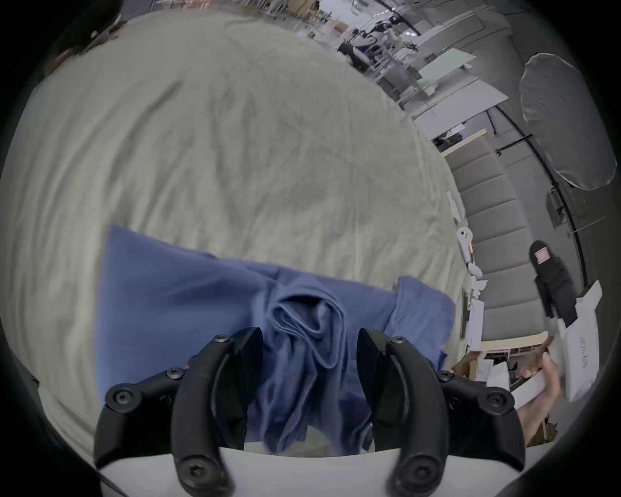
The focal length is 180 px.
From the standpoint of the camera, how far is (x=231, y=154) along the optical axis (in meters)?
0.16

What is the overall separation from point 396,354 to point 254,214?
0.494 feet

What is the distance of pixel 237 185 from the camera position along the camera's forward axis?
0.512 ft

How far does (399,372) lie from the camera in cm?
6.0

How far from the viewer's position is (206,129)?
0.15 metres

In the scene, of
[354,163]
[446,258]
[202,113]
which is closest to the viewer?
[202,113]

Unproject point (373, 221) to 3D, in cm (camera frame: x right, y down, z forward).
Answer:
(9.1, -4.0, 25.5)

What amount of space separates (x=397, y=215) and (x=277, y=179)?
0.739 ft

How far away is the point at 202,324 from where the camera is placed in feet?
0.39

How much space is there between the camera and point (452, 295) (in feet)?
1.31

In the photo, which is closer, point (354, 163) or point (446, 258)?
point (354, 163)

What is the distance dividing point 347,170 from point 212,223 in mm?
202

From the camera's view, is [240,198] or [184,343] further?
[240,198]

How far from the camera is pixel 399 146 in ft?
1.42

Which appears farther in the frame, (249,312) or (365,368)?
(249,312)

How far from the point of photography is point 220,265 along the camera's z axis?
13.2cm

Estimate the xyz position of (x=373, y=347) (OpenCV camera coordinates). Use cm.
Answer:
(3.5, 5.5, 9.1)

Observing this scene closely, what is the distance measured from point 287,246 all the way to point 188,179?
0.362ft

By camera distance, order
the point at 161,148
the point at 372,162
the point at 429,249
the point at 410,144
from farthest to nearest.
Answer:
the point at 410,144
the point at 429,249
the point at 372,162
the point at 161,148

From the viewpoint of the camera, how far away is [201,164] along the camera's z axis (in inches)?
5.49

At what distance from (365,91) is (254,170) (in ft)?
1.99

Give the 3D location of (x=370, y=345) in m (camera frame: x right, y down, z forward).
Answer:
(0.035, 0.056, 0.094)

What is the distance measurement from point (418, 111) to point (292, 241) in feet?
13.05
